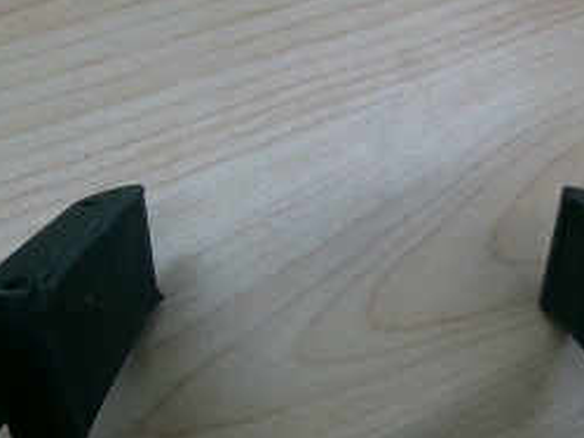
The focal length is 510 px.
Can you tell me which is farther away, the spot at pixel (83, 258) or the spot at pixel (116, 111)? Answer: The spot at pixel (116, 111)
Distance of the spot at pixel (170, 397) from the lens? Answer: 4.4 inches
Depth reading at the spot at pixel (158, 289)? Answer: 4.7 inches
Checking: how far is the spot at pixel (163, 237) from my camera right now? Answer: 4.9 inches
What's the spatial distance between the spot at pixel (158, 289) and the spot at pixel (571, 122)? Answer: 4.6 inches
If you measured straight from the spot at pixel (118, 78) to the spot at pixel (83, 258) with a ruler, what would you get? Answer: 3.2 inches
